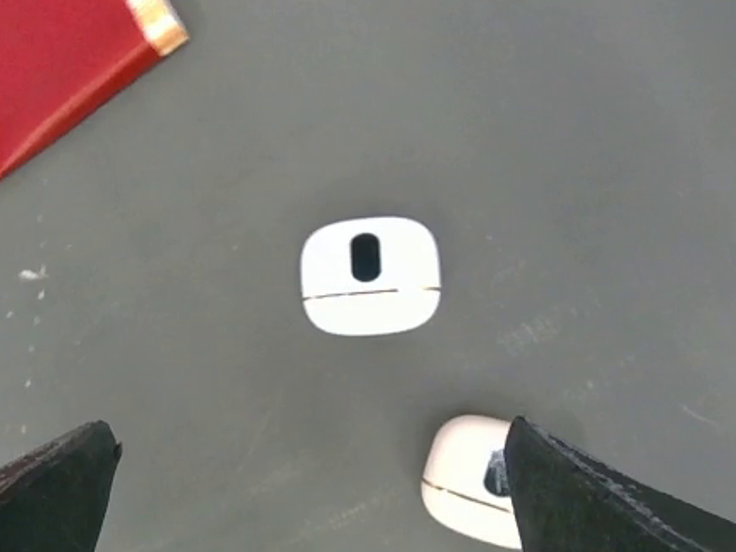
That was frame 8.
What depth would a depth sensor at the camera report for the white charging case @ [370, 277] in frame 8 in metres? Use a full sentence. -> By my estimate, the white charging case @ [370, 277] in frame 8 is 0.248m from the camera.
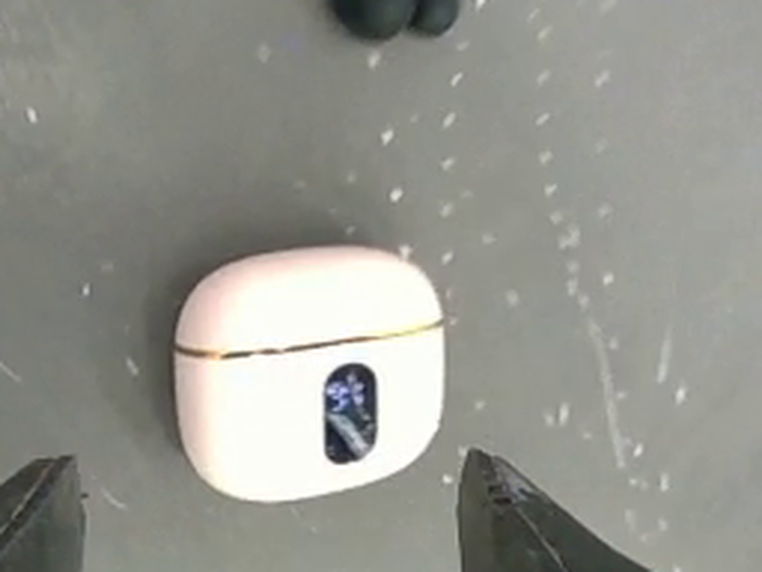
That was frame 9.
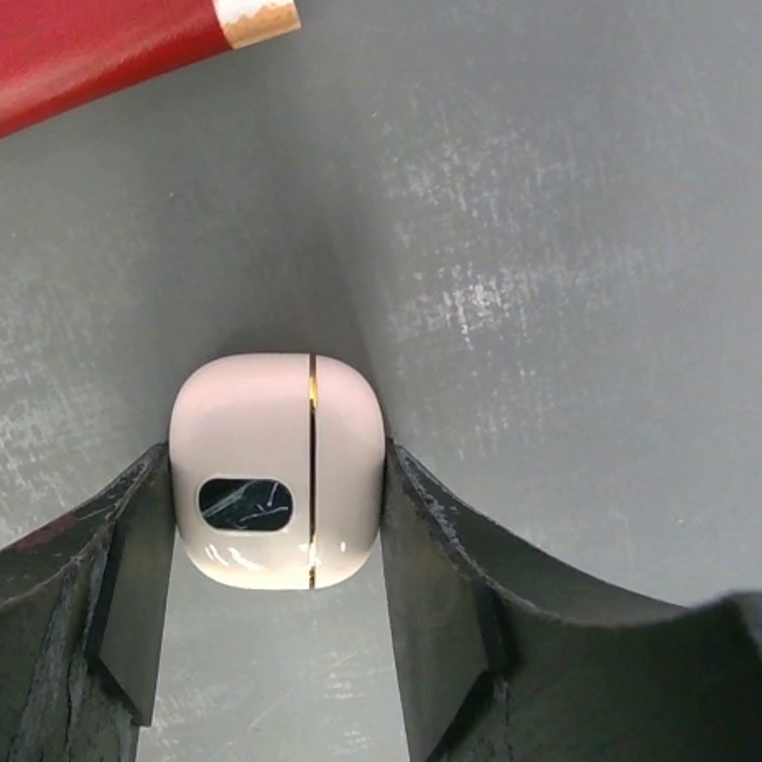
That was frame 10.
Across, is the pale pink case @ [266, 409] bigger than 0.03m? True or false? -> true
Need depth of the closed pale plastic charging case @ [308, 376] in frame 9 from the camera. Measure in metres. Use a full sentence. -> The closed pale plastic charging case @ [308, 376] in frame 9 is at a depth of 0.203m.
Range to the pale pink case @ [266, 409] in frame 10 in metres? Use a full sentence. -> The image puts the pale pink case @ [266, 409] in frame 10 at a depth of 0.124m.
